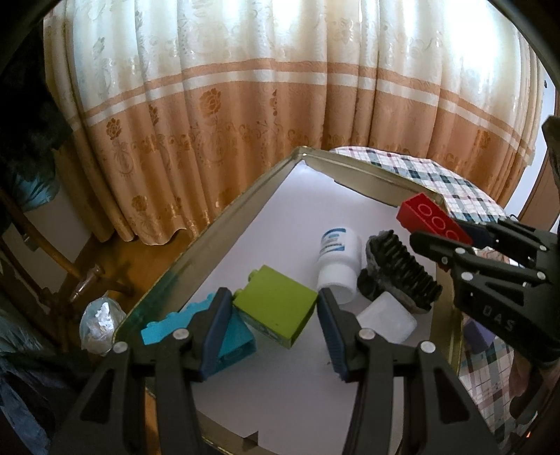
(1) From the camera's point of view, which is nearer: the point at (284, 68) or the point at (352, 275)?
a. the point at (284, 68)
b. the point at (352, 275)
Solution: b. the point at (352, 275)
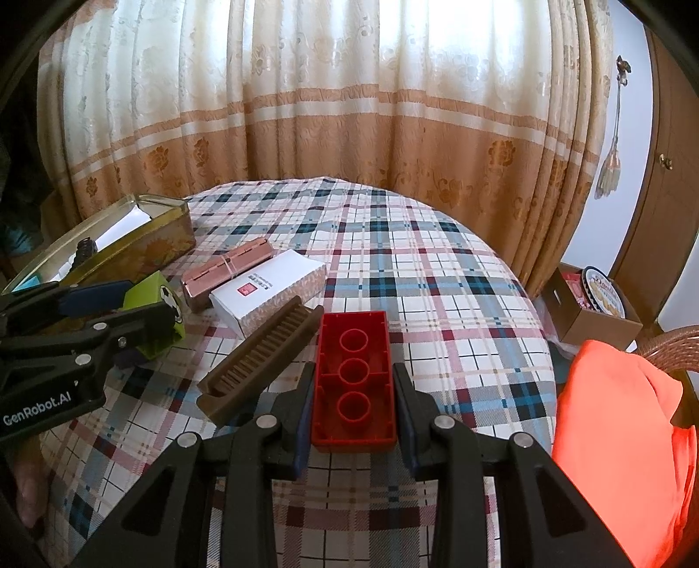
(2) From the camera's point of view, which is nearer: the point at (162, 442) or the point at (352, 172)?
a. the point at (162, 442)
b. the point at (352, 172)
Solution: a. the point at (162, 442)
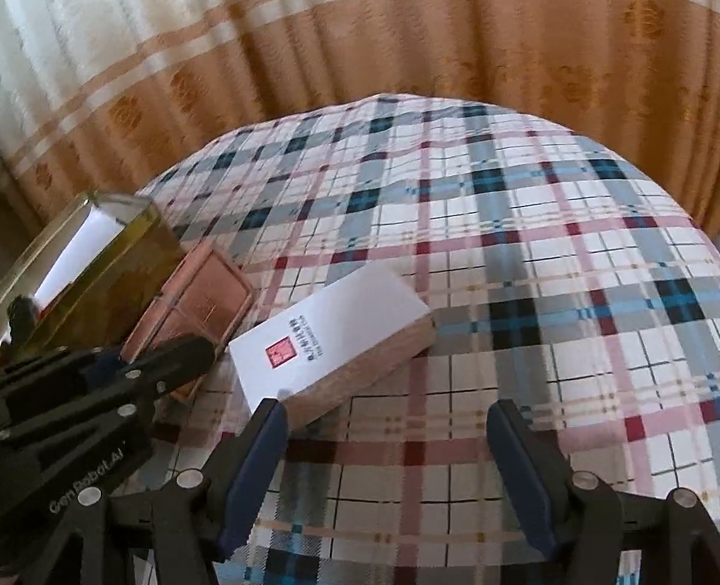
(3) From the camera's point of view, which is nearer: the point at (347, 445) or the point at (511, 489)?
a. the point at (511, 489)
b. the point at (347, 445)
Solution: a. the point at (511, 489)
